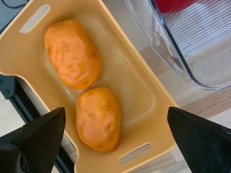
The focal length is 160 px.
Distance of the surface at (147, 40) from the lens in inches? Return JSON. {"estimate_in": 5.2}
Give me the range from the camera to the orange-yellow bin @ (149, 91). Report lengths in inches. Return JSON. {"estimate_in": 9.1}
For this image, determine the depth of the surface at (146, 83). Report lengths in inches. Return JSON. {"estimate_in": 9.0}
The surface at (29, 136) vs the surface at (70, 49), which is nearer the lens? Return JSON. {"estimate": "surface at (29, 136)"}
